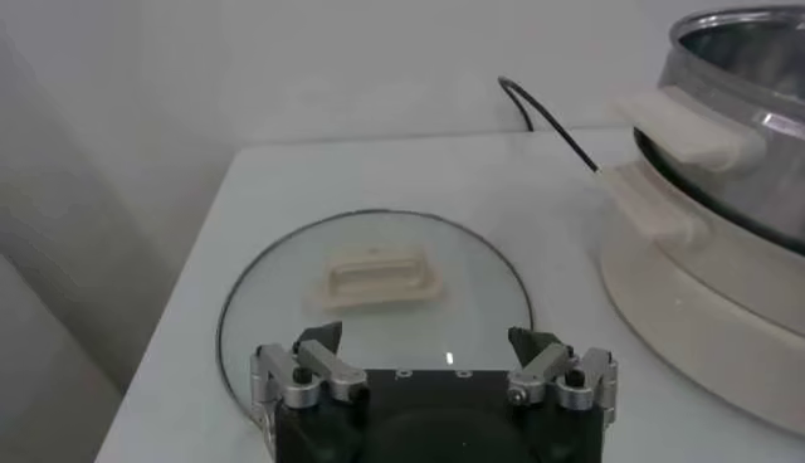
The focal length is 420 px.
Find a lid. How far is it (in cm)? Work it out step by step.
Position in the image: (393, 272)
Endpoints: (220, 322), (518, 277)
Size in the image = √((518 − 220)² + (322 − 277)²) = 301 px
Actual size ≈ 27.2 cm
Distance from the camera = focal length × actual size / size in the image = 420 × 27.2 / 301 = 38.0 cm
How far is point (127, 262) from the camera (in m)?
0.684
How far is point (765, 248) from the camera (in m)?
0.233
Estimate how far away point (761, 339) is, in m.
0.256
